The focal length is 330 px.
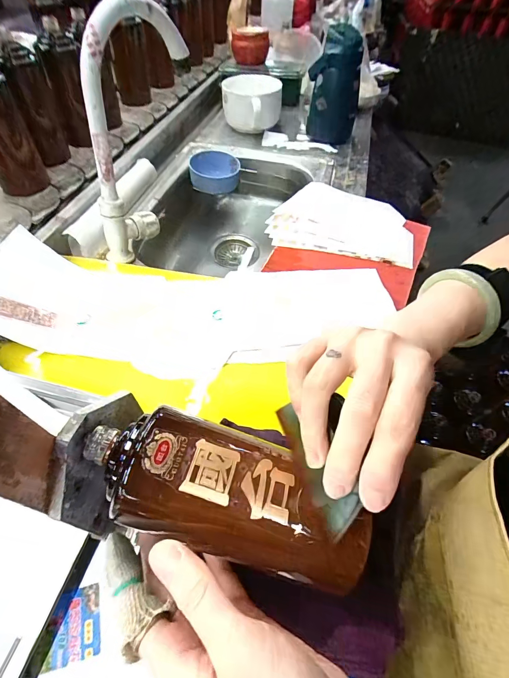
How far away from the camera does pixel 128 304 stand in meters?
0.452

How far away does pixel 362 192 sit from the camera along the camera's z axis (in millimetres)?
656

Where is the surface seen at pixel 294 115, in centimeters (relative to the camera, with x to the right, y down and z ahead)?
(10.6, -60.0, 87.9)

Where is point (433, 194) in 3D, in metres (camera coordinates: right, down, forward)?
(1.215, -0.984, 2.231)

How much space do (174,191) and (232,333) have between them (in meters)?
0.422

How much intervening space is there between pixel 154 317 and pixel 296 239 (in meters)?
0.273

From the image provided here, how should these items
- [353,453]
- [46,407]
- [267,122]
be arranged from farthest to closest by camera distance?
[267,122] > [46,407] > [353,453]

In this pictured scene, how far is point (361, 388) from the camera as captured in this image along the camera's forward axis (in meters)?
0.183

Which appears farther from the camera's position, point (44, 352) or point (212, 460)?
point (44, 352)

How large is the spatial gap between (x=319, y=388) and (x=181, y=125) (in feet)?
2.852

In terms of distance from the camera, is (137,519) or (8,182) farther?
(8,182)

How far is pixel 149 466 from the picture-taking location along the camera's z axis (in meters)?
0.194

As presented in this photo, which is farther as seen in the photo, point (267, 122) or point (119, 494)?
point (267, 122)

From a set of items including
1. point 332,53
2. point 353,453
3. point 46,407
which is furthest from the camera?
point 332,53

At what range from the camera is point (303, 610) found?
22.5cm

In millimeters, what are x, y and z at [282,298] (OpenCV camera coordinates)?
(39, -58, 461)

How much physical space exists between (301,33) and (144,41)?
2.019 ft

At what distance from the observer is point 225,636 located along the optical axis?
0.476 ft

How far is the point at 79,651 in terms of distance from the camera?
9.61 inches

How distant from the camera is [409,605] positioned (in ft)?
0.990

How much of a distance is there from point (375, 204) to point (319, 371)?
0.537 metres

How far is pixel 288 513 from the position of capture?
201 millimetres
